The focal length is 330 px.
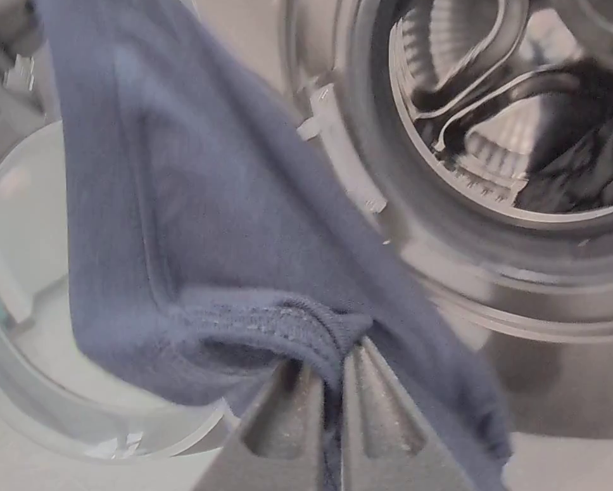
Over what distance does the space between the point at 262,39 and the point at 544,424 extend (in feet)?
1.92

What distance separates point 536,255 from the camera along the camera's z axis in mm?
258

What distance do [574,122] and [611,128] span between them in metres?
0.15

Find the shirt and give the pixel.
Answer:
[211,205]

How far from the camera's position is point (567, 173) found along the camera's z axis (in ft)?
1.00

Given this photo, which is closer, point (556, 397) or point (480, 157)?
point (556, 397)

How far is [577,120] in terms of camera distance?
35.8cm

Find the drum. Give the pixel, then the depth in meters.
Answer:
(558,51), 0.317 meters

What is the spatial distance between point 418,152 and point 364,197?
0.241 ft

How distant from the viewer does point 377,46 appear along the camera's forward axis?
9.15 inches

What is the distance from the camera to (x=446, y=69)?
1.481 ft

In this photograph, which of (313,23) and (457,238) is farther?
(457,238)

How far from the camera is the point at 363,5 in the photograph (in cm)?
20.3

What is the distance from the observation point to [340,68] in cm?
25.6

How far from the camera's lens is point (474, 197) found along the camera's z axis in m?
0.32

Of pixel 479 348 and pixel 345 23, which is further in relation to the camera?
pixel 479 348

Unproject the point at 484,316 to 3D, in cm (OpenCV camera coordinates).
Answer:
(18.0, 8.1, 31.9)

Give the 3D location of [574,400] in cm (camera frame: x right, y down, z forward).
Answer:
(30.0, 20.1, 31.0)

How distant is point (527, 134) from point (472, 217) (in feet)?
0.84
